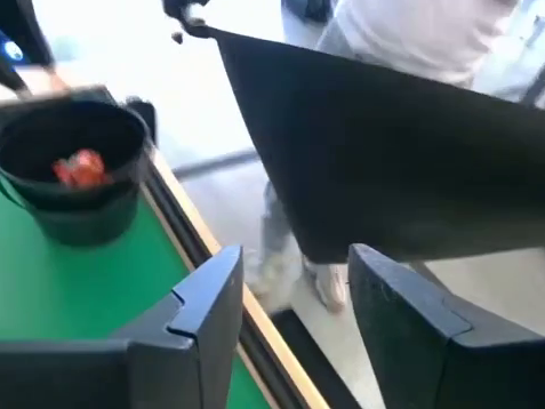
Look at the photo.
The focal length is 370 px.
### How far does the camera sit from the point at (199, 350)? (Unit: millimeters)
Roughly 61 millimeters.

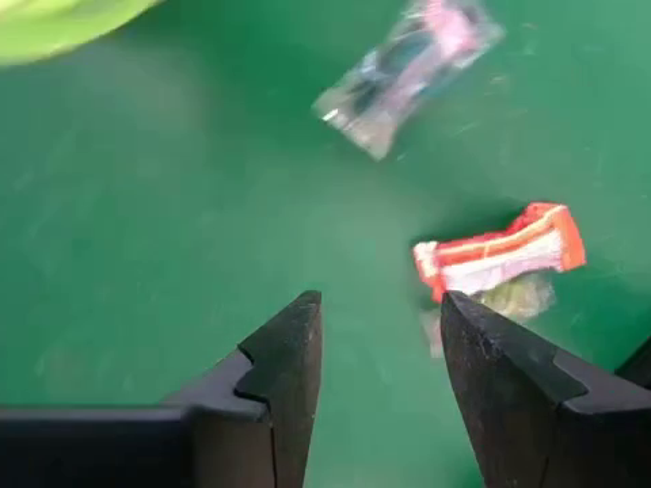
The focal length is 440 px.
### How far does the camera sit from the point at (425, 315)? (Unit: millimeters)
Roughly 239 millimeters.

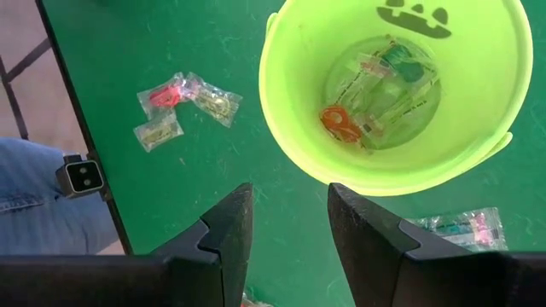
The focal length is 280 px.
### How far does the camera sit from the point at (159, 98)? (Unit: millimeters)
Roughly 360 millimeters.

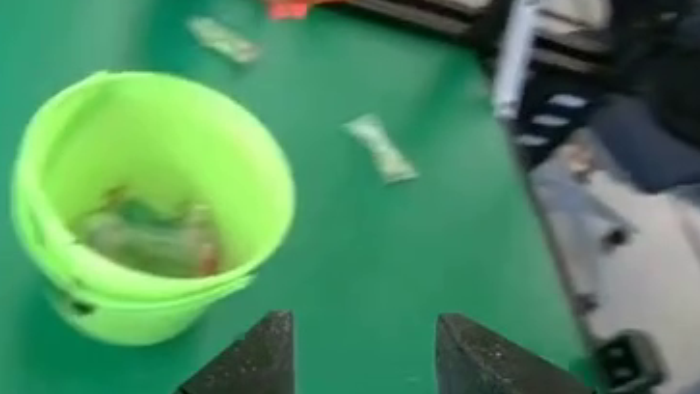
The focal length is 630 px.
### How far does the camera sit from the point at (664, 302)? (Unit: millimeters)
Roughly 2138 millimeters.

